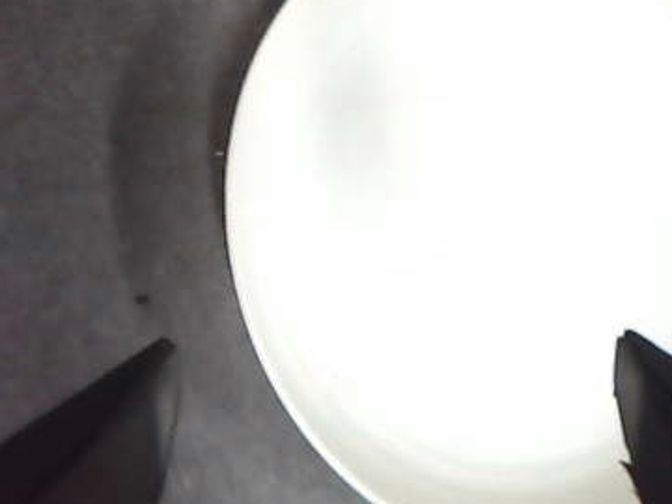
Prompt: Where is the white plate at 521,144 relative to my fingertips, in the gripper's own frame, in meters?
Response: 0.040 to the right, then 0.026 down, then 0.166 forward

